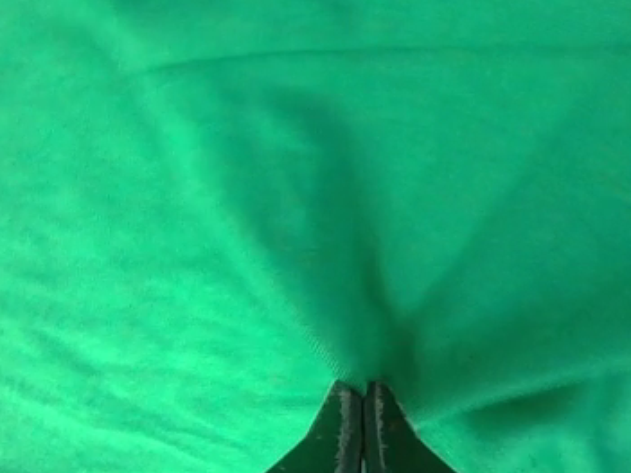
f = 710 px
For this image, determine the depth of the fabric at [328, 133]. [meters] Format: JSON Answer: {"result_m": 0.141}
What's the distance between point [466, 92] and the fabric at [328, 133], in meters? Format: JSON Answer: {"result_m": 0.028}
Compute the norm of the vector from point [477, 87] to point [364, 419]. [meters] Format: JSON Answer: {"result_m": 0.065}
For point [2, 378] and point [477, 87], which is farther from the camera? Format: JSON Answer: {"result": "point [2, 378]"}
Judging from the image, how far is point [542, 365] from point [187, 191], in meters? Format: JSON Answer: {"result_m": 0.086}
